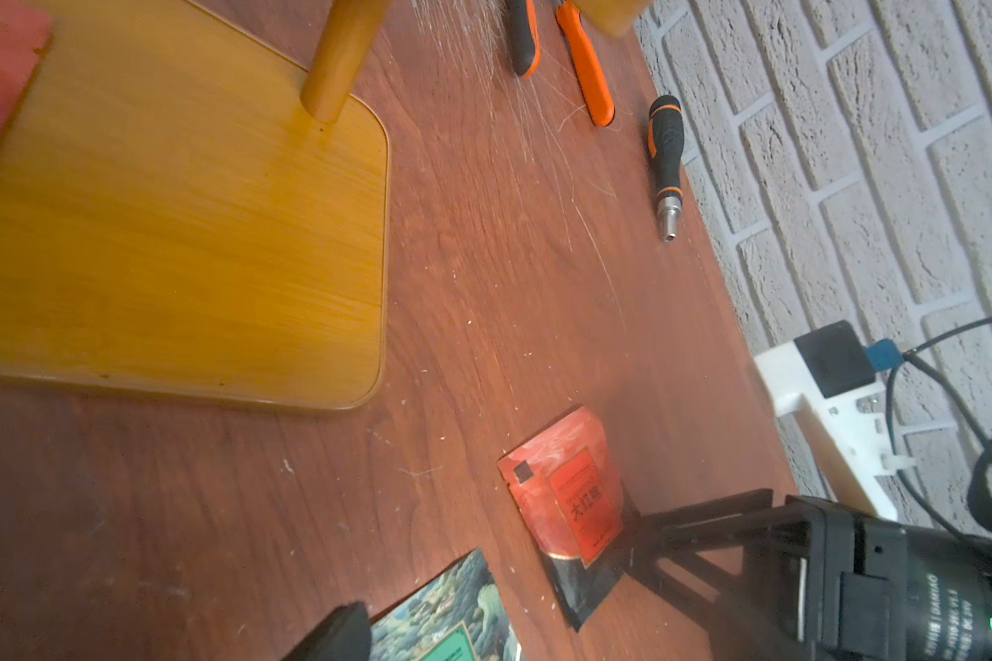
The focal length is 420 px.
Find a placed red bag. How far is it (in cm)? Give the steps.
Location: (562, 477)
Edge pixels: (543, 431), (613, 585)
Size in pixels = √((613 − 543)² + (585 − 431)²) = 169 px
True size ≈ 9.1 cm
Depth = focal length × true size / size in pixels = 420 × 9.1 / 169 = 22.6 cm
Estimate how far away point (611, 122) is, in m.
0.387
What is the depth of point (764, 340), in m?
0.532
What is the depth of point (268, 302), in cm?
14.4
